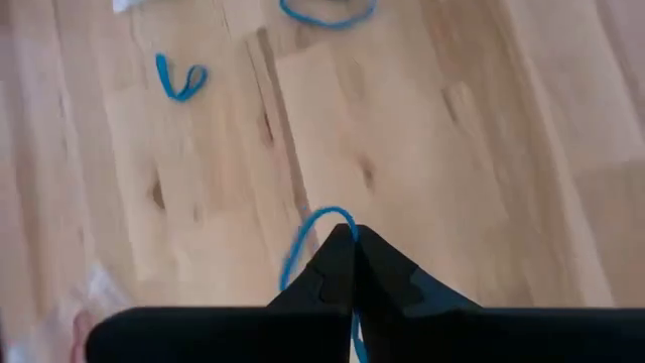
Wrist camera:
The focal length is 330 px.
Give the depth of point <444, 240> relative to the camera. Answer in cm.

22.3

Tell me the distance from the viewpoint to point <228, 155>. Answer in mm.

270

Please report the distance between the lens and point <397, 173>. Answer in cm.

23.3

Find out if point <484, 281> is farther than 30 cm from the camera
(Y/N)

N.

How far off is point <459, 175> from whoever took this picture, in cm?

22.2

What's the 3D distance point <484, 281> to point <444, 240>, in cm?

3.6

